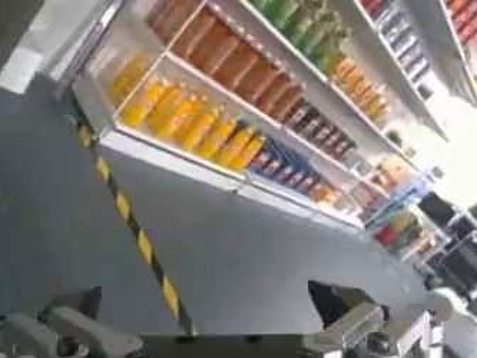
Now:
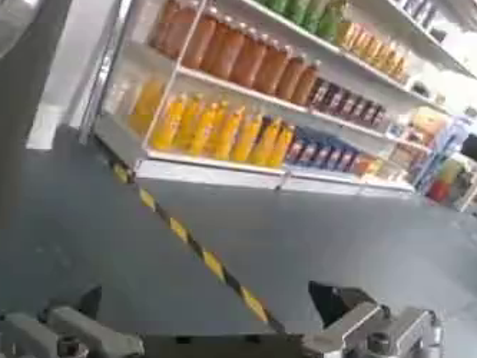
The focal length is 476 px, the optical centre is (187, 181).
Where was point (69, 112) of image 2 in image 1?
[52, 63]
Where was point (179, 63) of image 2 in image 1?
[169, 48]
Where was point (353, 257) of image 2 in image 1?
[288, 276]
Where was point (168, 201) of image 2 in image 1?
[122, 175]
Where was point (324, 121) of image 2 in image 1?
[296, 141]
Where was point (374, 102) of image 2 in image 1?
[348, 137]
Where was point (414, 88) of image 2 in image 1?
[389, 134]
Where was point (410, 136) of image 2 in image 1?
[374, 178]
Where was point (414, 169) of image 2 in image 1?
[370, 209]
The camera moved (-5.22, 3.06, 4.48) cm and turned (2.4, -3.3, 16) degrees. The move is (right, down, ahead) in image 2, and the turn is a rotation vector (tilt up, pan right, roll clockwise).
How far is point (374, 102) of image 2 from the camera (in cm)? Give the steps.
Match in image 1: (348, 137)
Lens distortion: small
Corrected for the turn = (348, 137) rotated by (-2.4, 3.3, -16) degrees = (362, 109)
Disparity in x = 362 - 374 = -12 px
Pixels from centre = 362 - 187 = 175 px
Depth = (focal length * move right - pixels from centre * move ahead) / disparity = (476 * (-5.22) - 175 * 4.48) / (-12) = (-2484.72 - 784) / (-12) = -3268.72 / (-12) = 272.4 cm
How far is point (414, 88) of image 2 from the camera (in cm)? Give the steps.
Match in image 1: (389, 134)
Lens distortion: small
Corrected for the turn = (389, 134) rotated by (-2.4, 3.3, -16) degrees = (402, 94)
Disparity in x = 402 - 414 = -12 px
Pixels from centre = 402 - 187 = 215 px
Depth = (focal length * move right - pixels from centre * move ahead) / disparity = (476 * (-5.22) - 215 * 4.48) / (-12) = (-2484.72 - 963.2) / (-12) = -3447.92 / (-12) = 287.3 cm
